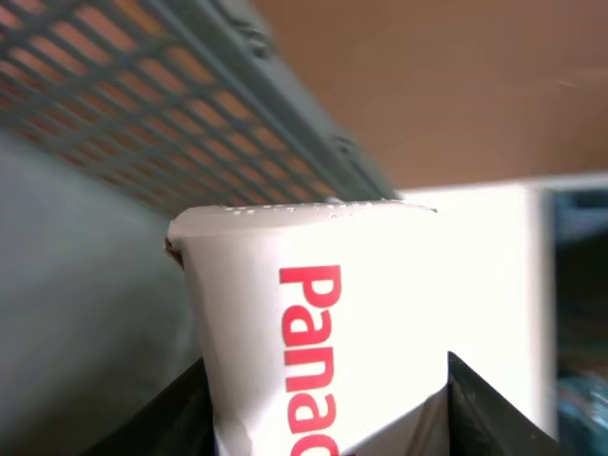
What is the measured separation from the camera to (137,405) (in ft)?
1.32

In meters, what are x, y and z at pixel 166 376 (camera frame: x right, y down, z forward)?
(-0.138, 0.151, 0.429)

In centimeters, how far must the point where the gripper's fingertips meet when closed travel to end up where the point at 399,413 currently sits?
2.3

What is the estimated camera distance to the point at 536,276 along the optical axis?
1.967 ft

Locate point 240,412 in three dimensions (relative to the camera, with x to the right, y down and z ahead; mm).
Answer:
(-11, 32, 73)

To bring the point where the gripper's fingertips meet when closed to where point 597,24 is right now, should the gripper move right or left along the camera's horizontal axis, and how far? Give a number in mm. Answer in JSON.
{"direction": "right", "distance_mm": 238}

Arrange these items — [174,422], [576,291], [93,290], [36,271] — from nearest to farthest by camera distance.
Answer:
1. [174,422]
2. [36,271]
3. [93,290]
4. [576,291]

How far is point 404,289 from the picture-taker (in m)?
0.07

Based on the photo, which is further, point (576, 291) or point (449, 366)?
point (576, 291)

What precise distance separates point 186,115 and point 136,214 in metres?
0.17

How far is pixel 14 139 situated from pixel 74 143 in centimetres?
4.2

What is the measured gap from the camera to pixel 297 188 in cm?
32.6

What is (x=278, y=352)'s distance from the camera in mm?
72

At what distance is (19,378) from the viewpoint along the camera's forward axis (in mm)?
331

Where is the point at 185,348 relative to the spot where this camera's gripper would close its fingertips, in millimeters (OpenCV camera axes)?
(-132, 95, 354)

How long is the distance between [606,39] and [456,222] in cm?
37.5

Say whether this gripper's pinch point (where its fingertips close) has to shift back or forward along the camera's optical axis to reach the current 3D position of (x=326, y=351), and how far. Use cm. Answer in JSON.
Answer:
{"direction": "back", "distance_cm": 2.2}

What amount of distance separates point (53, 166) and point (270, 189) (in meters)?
0.18

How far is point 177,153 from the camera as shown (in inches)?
12.49

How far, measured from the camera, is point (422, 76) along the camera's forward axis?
0.43m

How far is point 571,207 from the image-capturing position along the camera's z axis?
59.0cm

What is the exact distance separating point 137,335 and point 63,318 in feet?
0.23

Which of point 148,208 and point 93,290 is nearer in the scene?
point 93,290

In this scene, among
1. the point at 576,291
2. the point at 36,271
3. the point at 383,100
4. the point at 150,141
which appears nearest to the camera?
the point at 150,141

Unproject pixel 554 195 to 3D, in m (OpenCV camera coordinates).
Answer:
(0.388, -0.050, 0.605)

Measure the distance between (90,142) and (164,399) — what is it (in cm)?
31.3

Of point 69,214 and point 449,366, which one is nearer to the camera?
point 449,366
